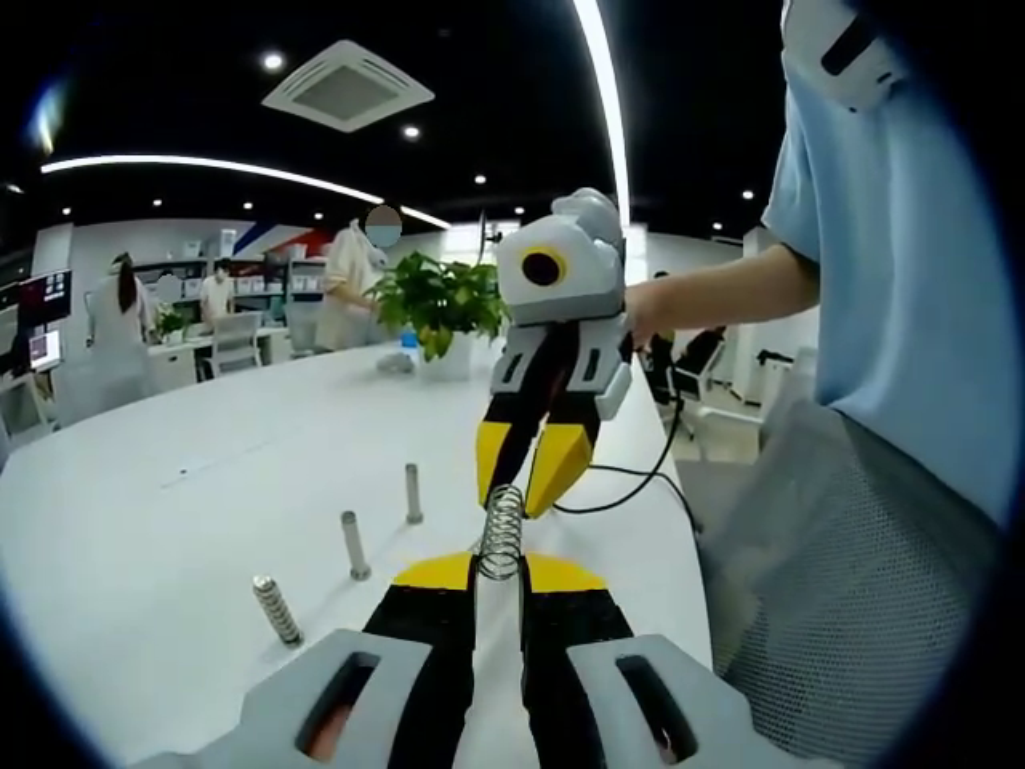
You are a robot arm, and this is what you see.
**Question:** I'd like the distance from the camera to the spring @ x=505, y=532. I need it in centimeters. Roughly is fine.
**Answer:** Approx. 13 centimeters

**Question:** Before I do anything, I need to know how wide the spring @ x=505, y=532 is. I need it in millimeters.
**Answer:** Approx. 16 millimeters

